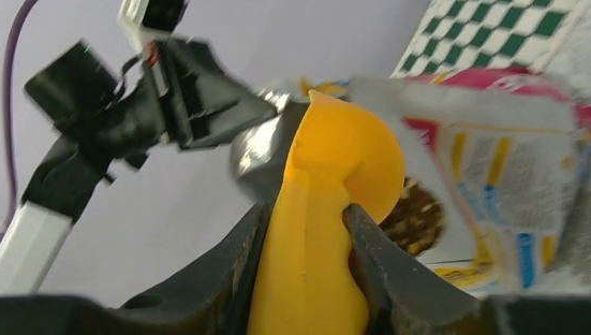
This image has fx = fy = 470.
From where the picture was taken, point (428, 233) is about 27.1 cm away.
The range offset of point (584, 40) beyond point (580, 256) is 8.9 cm.
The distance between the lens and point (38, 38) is 76.4 cm.
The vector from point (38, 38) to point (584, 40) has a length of 79.5 cm.
